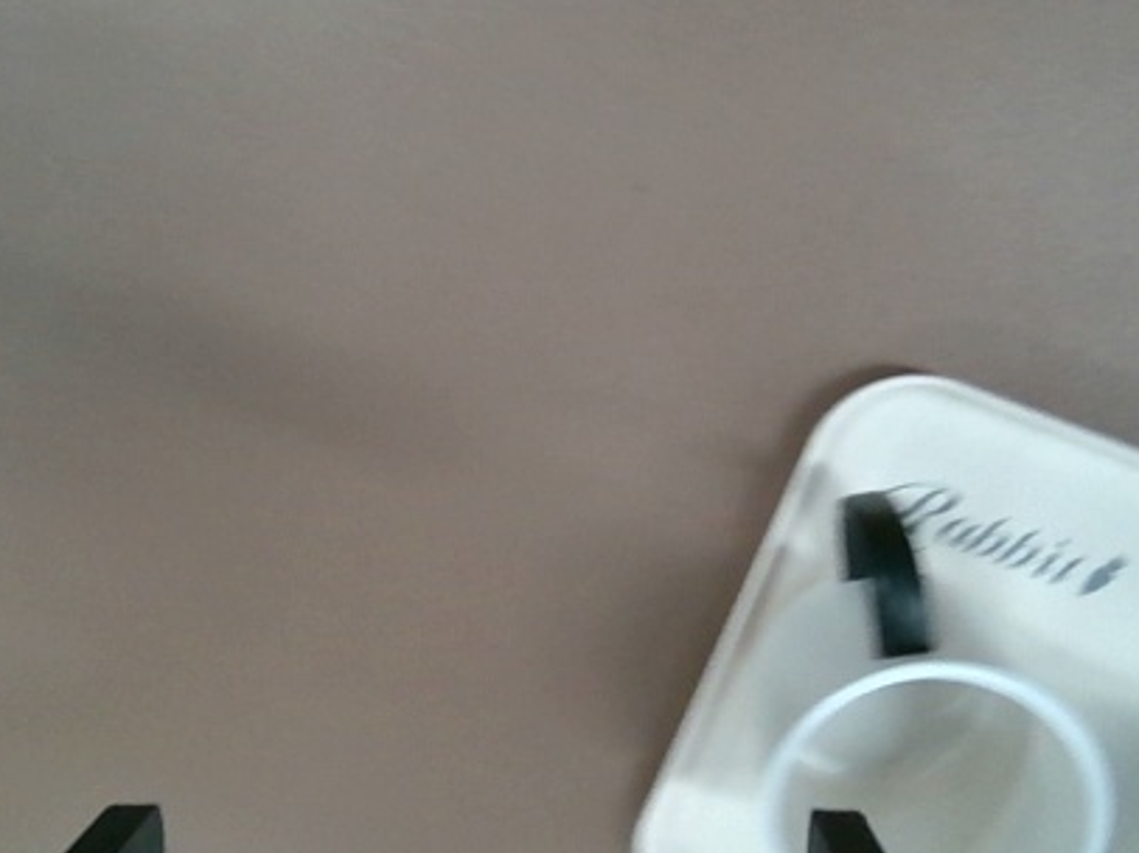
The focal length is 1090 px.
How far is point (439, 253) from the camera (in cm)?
35.9
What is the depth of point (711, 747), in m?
0.391
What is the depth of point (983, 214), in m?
0.340
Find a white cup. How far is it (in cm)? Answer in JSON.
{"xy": [977, 781], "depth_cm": 36.7}
